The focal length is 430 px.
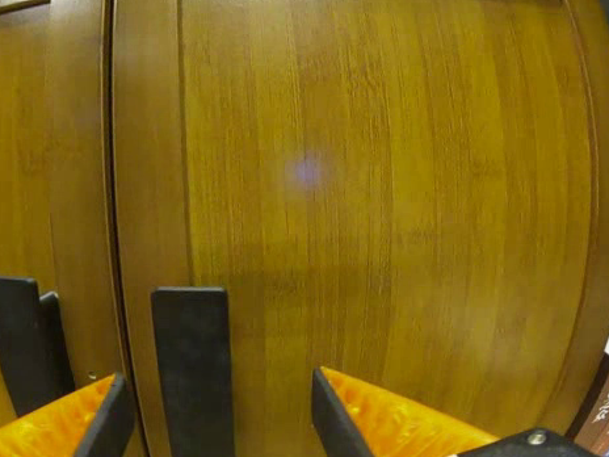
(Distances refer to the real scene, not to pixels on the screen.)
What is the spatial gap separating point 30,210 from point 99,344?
88mm

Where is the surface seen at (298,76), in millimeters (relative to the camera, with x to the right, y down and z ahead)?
(0, -76, 177)

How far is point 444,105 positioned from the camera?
7.22 inches

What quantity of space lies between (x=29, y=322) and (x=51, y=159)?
3.61 inches

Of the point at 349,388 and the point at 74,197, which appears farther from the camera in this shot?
the point at 74,197

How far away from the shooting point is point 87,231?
0.184 metres

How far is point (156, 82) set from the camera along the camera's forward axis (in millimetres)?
171

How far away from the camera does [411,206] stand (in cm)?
19.1

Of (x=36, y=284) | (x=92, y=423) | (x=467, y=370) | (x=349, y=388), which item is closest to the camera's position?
(x=92, y=423)

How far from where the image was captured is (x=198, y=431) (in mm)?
183

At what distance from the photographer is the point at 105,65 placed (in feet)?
0.551

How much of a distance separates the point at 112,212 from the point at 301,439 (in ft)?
0.583

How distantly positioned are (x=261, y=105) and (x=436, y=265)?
0.118m

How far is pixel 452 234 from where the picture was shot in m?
0.195

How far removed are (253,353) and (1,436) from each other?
0.427ft

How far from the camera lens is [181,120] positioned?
176 mm

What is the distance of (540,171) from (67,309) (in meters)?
0.256

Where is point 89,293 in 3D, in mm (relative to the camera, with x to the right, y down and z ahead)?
(-106, 40, 190)

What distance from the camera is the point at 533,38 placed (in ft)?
0.586

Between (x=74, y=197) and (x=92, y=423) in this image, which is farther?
(x=74, y=197)

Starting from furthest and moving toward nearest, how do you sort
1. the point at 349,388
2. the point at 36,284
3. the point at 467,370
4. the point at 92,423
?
the point at 467,370 → the point at 36,284 → the point at 349,388 → the point at 92,423

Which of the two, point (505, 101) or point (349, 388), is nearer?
point (349, 388)

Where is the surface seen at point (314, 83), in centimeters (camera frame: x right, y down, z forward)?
(0.7, -7.3, 17.8)
